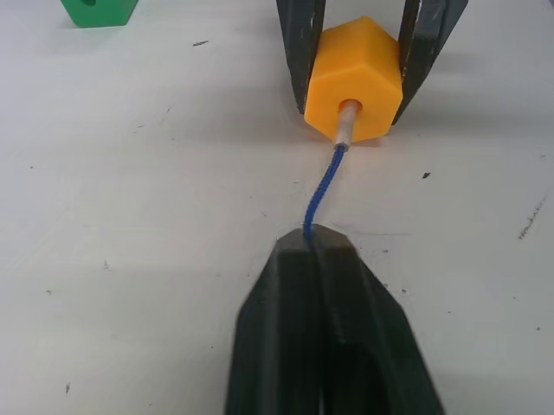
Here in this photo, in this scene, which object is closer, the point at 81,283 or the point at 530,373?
the point at 530,373

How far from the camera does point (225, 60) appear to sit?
0.501 feet

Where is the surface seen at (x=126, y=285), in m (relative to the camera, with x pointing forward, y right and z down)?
(0.100, -0.044, 0.023)

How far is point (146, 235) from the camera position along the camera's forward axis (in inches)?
4.23

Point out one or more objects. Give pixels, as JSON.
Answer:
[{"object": "thin braided blue lace", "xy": [321, 192]}]

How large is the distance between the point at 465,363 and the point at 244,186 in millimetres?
80

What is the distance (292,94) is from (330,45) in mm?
32

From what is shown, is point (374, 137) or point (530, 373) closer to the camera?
point (530, 373)

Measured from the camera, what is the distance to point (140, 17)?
18.2cm

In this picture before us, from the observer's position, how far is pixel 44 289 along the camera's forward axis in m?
0.103

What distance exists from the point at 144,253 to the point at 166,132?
0.051 metres

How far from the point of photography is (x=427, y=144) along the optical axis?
0.118 m

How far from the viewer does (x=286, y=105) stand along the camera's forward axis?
133 mm

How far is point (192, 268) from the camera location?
3.94 inches

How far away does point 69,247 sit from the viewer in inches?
4.28

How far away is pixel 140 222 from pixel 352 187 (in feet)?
0.230

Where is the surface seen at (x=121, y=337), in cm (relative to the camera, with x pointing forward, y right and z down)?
(9.2, -4.3, 3.6)
